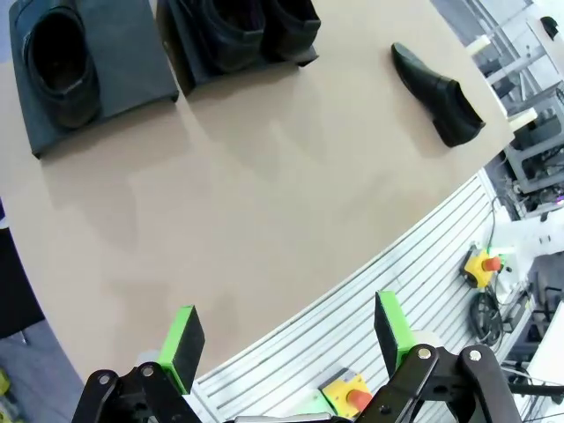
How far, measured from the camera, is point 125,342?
361mm

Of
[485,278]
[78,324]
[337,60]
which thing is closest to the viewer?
[78,324]

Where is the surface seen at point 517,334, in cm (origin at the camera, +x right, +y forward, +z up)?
(76.1, 80.0, -38.3)

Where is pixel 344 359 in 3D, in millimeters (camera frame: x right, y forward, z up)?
(122, 608, -293)

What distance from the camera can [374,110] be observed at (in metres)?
0.583

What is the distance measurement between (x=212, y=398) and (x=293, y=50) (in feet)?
1.951

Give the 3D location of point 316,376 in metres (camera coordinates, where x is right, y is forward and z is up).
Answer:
(0.063, 0.581, -0.316)

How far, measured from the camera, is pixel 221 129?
46.6cm

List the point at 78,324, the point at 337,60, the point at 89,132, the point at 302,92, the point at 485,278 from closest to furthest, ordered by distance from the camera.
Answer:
the point at 78,324 < the point at 89,132 < the point at 302,92 < the point at 337,60 < the point at 485,278

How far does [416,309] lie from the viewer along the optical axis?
27.34 inches

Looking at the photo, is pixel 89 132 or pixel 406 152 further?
pixel 406 152

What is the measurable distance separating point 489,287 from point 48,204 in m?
1.026

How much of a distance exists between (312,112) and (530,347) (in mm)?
2231

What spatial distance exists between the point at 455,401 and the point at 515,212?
274.6 centimetres

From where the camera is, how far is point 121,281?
376 millimetres

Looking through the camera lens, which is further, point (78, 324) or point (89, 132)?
point (89, 132)

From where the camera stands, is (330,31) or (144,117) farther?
(330,31)

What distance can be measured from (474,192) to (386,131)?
0.475 m

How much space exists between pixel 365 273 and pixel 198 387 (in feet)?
1.334

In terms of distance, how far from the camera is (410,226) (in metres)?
0.557

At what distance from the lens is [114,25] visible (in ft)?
1.117

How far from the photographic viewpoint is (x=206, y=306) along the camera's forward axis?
40.9 centimetres

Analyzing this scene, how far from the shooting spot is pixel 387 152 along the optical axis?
22.54 inches
